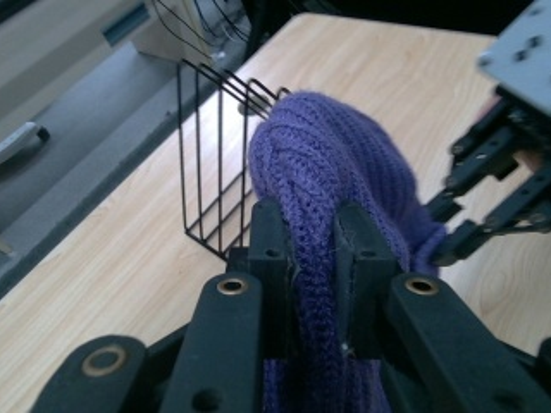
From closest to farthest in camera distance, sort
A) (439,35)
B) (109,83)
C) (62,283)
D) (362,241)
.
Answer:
(362,241), (62,283), (439,35), (109,83)

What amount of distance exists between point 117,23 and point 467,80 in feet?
4.217

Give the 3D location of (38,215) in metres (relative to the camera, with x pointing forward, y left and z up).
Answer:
(1.411, 0.913, -0.037)

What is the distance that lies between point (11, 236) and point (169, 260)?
1292 millimetres

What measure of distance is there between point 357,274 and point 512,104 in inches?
8.00

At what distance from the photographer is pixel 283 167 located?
11.1 centimetres

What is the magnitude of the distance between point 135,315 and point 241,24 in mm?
1840

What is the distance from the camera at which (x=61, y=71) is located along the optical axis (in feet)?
4.113

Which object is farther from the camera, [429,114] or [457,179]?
[429,114]

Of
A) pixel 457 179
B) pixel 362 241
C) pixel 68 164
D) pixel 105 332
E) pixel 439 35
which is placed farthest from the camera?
pixel 68 164

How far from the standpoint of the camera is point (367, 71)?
553 mm

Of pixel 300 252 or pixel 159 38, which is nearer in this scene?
pixel 300 252

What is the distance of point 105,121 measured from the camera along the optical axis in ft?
5.465

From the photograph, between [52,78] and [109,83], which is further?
[109,83]

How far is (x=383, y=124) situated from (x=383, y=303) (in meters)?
0.438

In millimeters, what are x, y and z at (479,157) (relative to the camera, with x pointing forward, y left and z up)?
(236, -128, 31)

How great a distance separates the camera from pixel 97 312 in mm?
414

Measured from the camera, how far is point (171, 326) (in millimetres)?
384

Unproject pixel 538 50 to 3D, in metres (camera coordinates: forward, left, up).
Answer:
(0.183, -0.127, 0.076)

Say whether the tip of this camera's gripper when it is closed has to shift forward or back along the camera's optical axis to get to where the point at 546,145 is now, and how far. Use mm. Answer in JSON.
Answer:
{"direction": "forward", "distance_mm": 95}

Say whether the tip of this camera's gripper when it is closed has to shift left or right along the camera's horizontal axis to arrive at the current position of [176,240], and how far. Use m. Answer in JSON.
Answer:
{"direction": "left", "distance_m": 0.127}

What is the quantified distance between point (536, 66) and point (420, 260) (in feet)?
0.393

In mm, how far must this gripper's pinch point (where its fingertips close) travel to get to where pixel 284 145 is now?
27

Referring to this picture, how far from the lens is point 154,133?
5.045 ft

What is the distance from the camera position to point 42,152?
1.638m

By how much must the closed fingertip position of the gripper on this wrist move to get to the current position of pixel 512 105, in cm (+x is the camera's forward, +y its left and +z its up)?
(11.0, -13.4, 6.8)

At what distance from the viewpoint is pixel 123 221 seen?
0.488 m
